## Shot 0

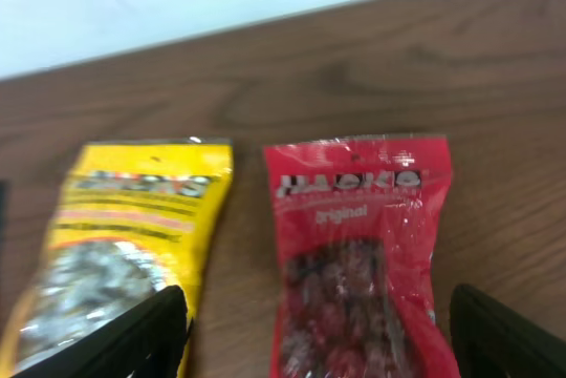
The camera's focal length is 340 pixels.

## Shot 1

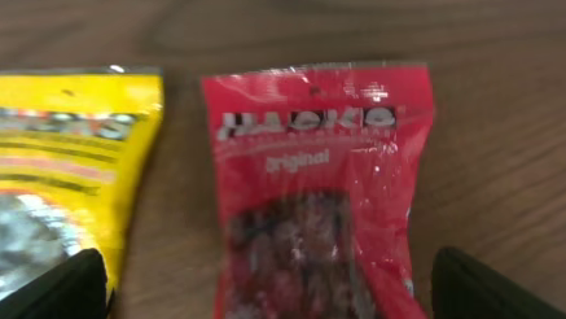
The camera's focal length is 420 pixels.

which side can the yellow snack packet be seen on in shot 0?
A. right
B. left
B
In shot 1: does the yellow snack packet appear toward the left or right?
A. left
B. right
A
